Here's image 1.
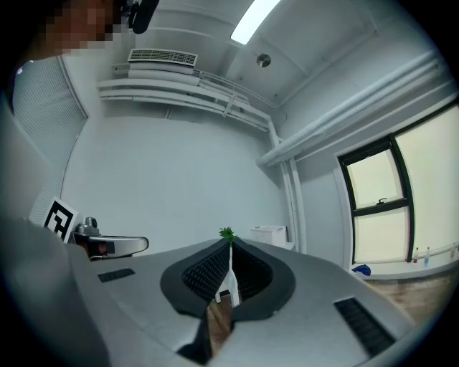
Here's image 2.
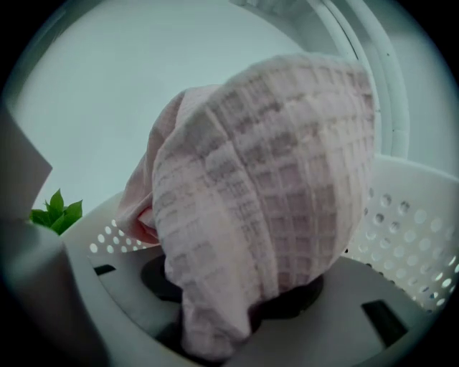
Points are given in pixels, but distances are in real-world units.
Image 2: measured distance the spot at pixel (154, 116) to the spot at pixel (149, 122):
0.1 ft.
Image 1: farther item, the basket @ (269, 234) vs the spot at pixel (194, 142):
The spot at pixel (194, 142).
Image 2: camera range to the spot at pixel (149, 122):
1.0 ft.
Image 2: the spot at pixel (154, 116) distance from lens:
1.0 ft.
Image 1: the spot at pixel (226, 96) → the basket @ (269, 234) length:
6.1 ft.
